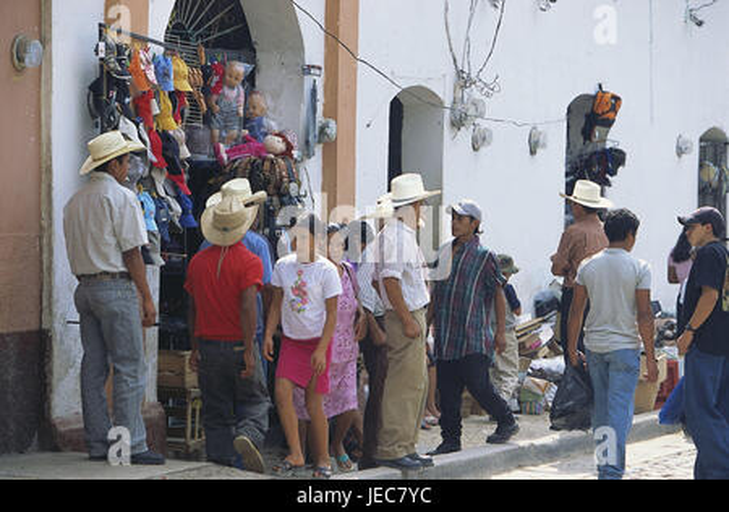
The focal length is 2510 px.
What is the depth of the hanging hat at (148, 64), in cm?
1640.2
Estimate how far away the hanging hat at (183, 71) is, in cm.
1725.9
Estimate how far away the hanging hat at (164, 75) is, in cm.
1683.8
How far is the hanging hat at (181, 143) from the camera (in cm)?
1709.4
